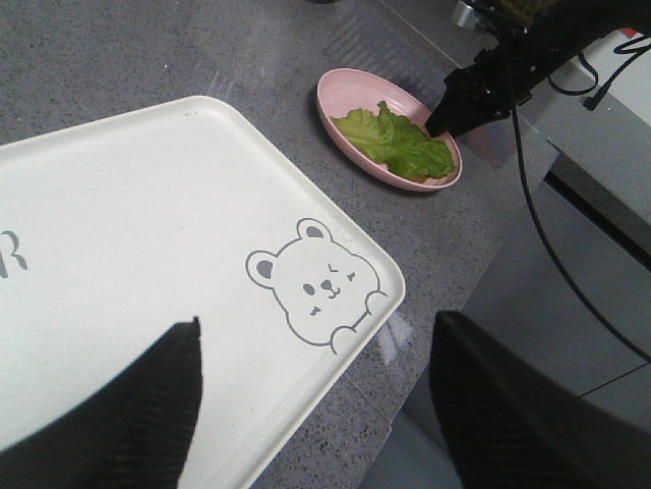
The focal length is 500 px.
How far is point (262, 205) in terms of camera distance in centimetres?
43.6

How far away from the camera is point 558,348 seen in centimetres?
103.1

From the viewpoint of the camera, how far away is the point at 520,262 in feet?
3.28

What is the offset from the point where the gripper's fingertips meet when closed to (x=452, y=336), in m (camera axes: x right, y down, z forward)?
(0.028, -0.007, -0.017)

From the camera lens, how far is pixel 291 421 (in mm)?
320

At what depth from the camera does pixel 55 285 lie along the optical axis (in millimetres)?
309

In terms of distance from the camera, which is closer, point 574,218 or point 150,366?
point 150,366

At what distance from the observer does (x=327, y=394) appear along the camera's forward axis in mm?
348

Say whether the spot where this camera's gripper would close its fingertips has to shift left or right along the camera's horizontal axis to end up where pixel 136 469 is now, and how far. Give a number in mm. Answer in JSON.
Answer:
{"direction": "left", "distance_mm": 27}

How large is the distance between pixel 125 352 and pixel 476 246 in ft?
1.28

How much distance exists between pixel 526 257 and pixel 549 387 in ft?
3.22

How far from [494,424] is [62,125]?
402 mm

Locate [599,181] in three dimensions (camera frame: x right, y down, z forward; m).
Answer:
(0.481, -0.070, 0.847)

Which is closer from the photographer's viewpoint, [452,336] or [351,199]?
[452,336]

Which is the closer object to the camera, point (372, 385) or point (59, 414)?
point (59, 414)

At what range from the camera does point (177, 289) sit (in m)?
0.34

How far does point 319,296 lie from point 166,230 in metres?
0.13

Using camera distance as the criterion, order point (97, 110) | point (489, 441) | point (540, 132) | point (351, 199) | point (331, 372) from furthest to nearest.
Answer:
point (540, 132)
point (351, 199)
point (97, 110)
point (331, 372)
point (489, 441)

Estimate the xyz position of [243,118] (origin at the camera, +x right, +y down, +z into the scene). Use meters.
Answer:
(-0.066, -0.101, 0.485)

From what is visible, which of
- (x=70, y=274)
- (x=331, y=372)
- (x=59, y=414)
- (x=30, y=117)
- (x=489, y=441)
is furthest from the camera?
(x=30, y=117)

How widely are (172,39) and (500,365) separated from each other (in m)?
0.54

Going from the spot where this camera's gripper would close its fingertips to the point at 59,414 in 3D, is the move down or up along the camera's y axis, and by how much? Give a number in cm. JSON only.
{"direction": "down", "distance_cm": 7.0}

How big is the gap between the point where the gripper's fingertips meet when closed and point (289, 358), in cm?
23.8

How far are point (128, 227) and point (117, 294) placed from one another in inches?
2.21

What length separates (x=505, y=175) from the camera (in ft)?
2.28

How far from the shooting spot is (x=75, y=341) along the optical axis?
0.961ft

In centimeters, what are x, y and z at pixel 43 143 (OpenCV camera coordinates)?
(-19.5, -5.8, 36.7)
